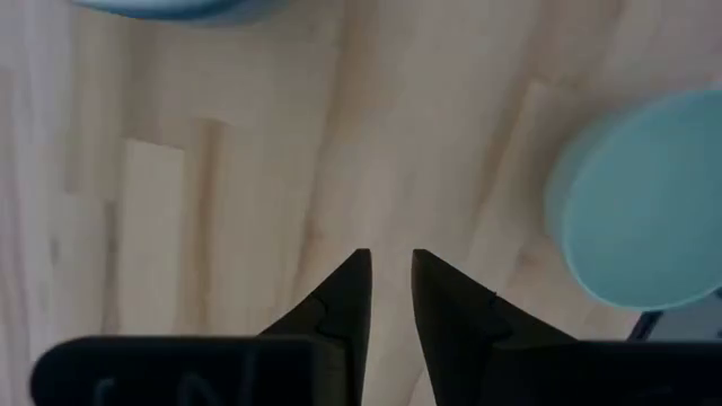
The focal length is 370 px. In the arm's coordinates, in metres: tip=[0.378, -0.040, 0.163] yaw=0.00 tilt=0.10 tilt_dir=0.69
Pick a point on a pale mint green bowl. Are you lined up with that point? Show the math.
Pale mint green bowl: at (633, 196)
Spot straight below the gripper: (359, 167)
Gap right in the picture ≈ 0.222 m
Gap up in the picture ≈ -0.026 m
Picture right, in the arm's axes = (cos(yaw), sin(yaw)) = (cos(0.00), sin(0.00)) = (1.000, 0.000)
Picture up, in the arm's axes = (-sin(yaw), cos(yaw)) = (0.000, 1.000)
Move = gap right × picture right + gap up × picture up = 0.222 × (1.000, 0.000) + (-0.026) × (0.000, 1.000) = (0.222, -0.026) m
New position = tip + move = (0.378, -0.040) + (0.222, -0.026) = (0.600, -0.066) m
Distance to move = √(0.222² + (-0.026)²) = 0.224 m
Lined up (within 0.02 m)? 0.224 ≥ 0.02, so no
